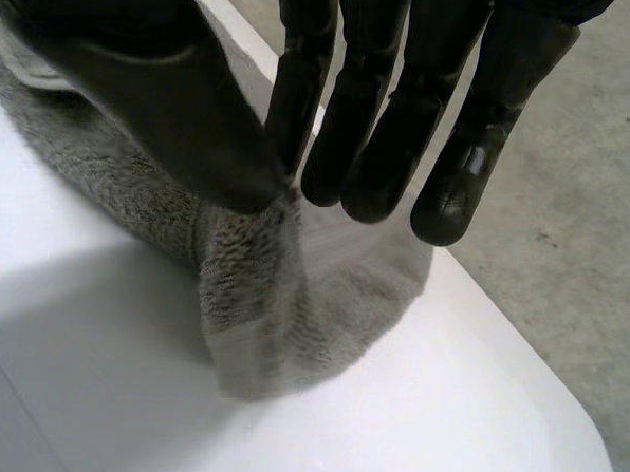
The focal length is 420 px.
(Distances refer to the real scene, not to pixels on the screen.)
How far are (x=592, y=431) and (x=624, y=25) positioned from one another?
1.597ft

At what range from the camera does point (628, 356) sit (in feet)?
1.731

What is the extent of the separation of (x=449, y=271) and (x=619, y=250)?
0.208 meters

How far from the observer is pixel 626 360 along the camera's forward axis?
530 millimetres

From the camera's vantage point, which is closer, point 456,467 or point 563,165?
point 456,467

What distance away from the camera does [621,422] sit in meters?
0.544

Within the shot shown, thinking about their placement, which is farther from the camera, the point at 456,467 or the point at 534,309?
the point at 534,309

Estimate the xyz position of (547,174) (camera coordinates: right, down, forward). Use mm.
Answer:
(296, -78, 529)

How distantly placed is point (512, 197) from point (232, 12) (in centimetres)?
49.8

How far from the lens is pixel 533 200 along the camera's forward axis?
54.1cm

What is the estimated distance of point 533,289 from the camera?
0.561 m

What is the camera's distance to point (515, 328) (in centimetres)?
56.8

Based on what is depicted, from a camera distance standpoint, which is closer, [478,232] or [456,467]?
[456,467]

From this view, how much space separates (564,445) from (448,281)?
20.1cm

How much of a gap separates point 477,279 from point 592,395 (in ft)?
0.695

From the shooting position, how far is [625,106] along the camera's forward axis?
0.483 m

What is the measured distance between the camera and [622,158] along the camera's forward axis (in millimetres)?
493

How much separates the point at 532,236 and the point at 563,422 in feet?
0.748

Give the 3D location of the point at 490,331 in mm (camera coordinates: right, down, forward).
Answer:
(206, 111, 485)

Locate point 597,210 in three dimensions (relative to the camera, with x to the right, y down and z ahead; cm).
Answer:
(35.1, -3.1, 51.3)

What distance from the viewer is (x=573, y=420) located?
0.483 meters
